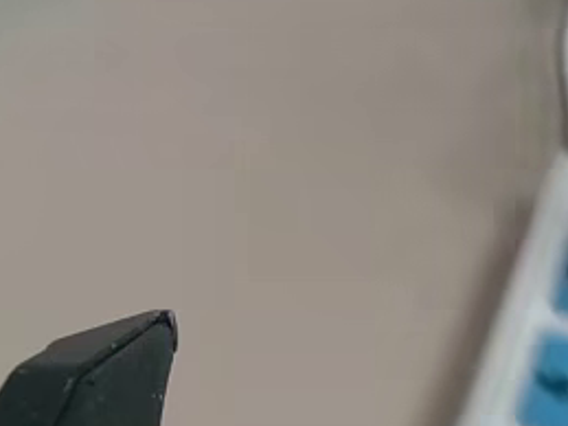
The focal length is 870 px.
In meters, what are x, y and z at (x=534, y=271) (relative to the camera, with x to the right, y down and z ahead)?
(0.074, 0.017, 0.251)

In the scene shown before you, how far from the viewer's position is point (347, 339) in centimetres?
27.9

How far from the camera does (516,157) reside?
35.2cm

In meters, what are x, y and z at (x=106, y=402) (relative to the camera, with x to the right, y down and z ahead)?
(-0.016, 0.018, 0.082)

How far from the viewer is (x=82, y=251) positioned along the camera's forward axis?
31.7cm

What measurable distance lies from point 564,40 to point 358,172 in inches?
5.86

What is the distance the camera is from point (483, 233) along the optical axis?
316 mm

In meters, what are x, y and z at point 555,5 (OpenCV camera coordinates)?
(0.143, -0.109, 0.451)

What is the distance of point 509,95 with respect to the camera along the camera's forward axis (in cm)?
38.8

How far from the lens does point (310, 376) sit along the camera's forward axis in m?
0.269

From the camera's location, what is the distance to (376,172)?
1.142ft

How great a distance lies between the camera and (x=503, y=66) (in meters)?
0.407

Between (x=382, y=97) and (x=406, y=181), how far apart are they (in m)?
0.062

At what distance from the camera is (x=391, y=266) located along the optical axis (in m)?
0.305
